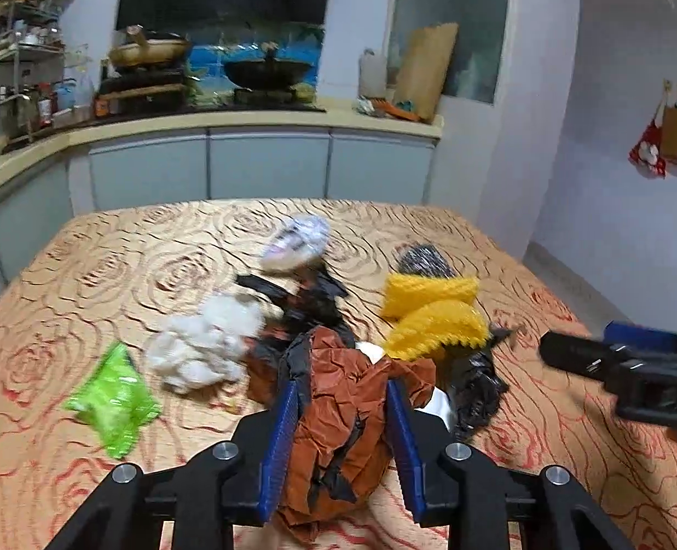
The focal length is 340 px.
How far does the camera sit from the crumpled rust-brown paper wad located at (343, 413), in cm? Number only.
10.8
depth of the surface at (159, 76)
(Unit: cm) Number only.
80.6
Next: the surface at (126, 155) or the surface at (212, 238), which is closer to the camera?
surface at (212, 238)
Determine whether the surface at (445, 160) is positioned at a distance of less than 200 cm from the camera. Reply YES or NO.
YES.
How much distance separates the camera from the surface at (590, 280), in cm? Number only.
180.6
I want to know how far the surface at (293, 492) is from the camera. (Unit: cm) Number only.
9.4
